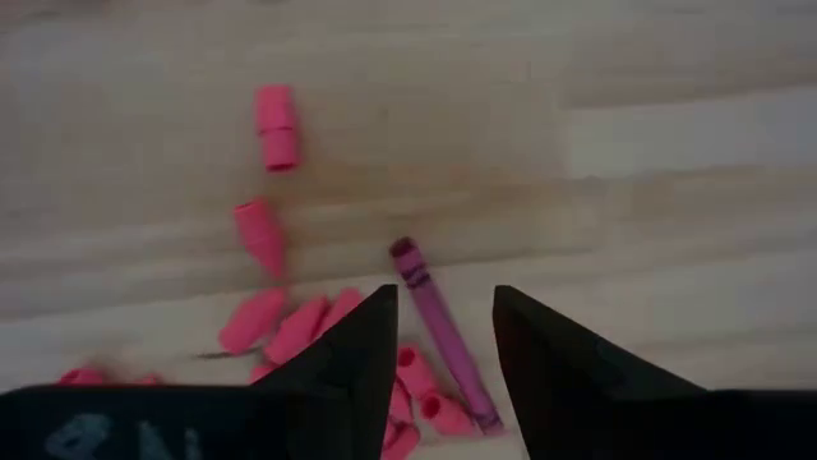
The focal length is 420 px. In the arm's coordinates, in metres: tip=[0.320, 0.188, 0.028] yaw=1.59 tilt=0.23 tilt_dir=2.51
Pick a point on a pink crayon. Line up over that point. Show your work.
Pink crayon: at (410, 262)
Going straight down, the gripper lands at: (430, 276)
Gap right in the image ≈ -0.007 m
Gap up in the image ≈ 0.005 m
Image right, in the arm's axes = (cos(yaw), sin(yaw)) = (cos(1.59), sin(1.59)) = (-0.019, 1.000)
Image up, in the arm's axes = (-sin(yaw), cos(yaw)) = (-1.000, -0.019)
Move = gap right × image right + gap up × image up = -0.007 × (-0.019, 1.000) + 0.005 × (-1.000, -0.019) = (-0.005, -0.007) m
Target = tip + move = (0.320, 0.188) + (-0.005, -0.007) = (0.315, 0.181) m
Distance to move = √((-0.005)² + (-0.007)²) = 0.009 m
Lined up already (within 0.02 m)? 0.009 < 0.02, so yes
